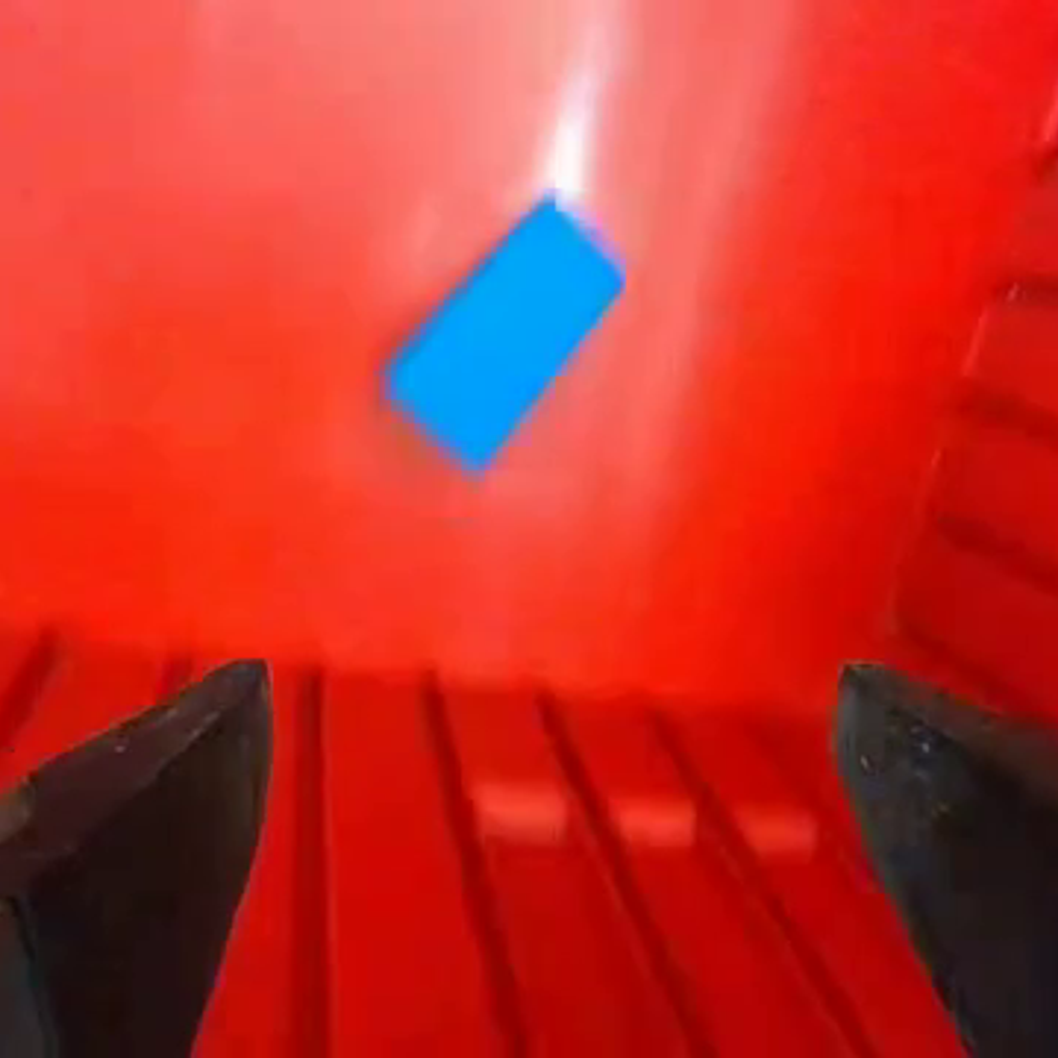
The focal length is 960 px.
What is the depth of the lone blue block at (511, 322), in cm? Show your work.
Actual span ≈ 6.3 cm
Endpoints: (421, 433), (591, 226)
Apparent span = √((591 − 421)² + (433 − 226)²) = 268 px
Depth = focal length × actual span / apparent span = 960 × 6.3 / 268 = 22.6 cm
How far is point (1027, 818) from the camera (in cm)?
7.4
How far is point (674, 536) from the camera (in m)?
0.258
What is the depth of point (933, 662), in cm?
25.7
